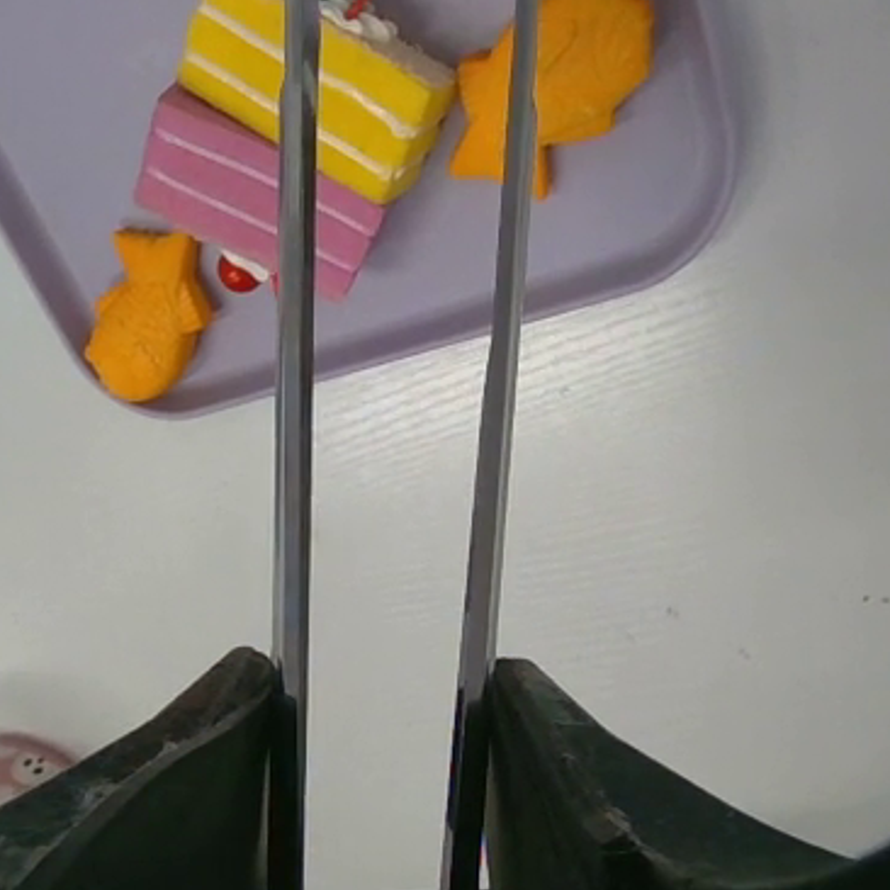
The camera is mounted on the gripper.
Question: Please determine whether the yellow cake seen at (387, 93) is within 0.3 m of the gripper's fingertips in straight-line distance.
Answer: yes

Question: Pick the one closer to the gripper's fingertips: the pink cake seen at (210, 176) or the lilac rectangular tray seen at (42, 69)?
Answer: the pink cake

